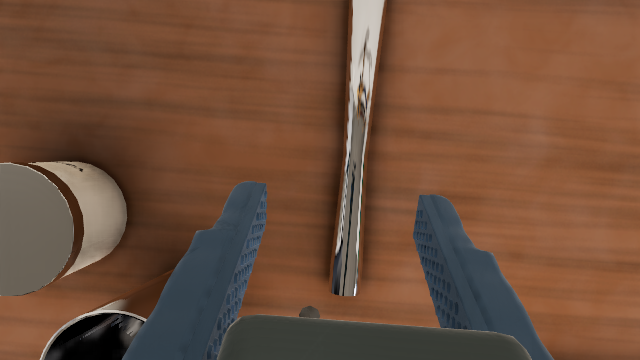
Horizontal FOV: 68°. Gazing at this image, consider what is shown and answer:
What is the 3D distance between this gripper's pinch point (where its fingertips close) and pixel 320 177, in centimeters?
19.0

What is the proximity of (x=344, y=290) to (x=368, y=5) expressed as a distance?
20.0 centimetres

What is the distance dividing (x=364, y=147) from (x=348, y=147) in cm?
1.1

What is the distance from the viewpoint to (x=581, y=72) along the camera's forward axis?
1.150 ft

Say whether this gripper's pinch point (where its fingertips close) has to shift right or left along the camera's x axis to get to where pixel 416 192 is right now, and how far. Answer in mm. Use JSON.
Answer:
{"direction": "right", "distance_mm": 66}

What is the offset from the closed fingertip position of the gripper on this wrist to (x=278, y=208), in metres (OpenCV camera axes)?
(-0.039, 0.011, 0.192)

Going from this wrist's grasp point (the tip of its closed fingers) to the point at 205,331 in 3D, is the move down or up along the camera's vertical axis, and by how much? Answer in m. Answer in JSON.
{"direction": "down", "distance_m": 0.019}

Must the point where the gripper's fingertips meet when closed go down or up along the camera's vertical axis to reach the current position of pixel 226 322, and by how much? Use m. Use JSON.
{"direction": "down", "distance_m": 0.021}

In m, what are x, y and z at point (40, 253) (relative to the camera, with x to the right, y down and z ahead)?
(-0.169, 0.044, 0.285)

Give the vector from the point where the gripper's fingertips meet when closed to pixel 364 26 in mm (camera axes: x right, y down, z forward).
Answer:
(23, -117, 157)

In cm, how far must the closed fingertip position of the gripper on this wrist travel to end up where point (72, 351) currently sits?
19.1

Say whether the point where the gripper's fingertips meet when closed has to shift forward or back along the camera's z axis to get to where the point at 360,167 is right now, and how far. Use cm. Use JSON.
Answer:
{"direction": "forward", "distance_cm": 16.8}

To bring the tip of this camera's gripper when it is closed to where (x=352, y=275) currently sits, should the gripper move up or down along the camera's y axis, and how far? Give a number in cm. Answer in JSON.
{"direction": "down", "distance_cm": 5.8}

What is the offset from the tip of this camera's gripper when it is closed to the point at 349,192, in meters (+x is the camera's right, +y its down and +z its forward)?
(0.014, -0.002, 0.168)

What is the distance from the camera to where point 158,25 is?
1.159 ft

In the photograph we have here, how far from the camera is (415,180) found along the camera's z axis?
0.36m

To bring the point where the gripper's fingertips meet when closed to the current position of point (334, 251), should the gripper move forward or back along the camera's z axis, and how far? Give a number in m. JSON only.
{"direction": "forward", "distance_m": 0.175}

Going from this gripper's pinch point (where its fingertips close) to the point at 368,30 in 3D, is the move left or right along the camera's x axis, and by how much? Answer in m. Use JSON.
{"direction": "right", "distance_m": 0.026}

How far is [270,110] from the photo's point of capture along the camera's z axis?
0.36m
